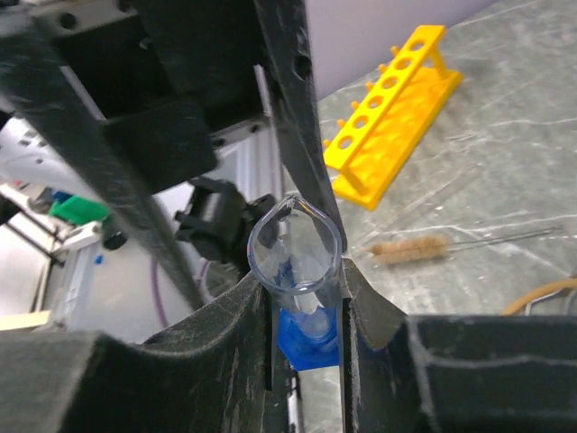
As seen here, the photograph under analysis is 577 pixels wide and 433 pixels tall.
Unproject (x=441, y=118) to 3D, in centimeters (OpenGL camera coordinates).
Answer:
(20.8, 13.3, -51.3)

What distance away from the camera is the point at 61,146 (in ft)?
0.46

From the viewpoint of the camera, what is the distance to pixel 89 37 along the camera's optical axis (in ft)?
0.44

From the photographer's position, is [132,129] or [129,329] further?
[129,329]

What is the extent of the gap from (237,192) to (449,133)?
28.5 centimetres

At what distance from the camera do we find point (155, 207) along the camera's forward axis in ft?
0.52

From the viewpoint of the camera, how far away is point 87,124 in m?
0.14

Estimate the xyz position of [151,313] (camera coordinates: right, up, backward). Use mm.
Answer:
(-225, -160, -669)

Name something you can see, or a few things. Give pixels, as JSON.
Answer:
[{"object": "clear measuring cylinder", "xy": [296, 244]}]

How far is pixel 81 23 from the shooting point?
0.13 meters

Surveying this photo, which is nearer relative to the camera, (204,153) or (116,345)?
(116,345)

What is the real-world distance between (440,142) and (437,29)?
14.0 centimetres

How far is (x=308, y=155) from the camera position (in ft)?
0.53

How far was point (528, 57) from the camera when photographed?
479mm

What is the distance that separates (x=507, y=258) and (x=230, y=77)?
340 mm

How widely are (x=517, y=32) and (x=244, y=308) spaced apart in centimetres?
59.8

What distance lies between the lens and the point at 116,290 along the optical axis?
76.6 centimetres

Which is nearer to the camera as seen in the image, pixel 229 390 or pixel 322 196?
pixel 229 390
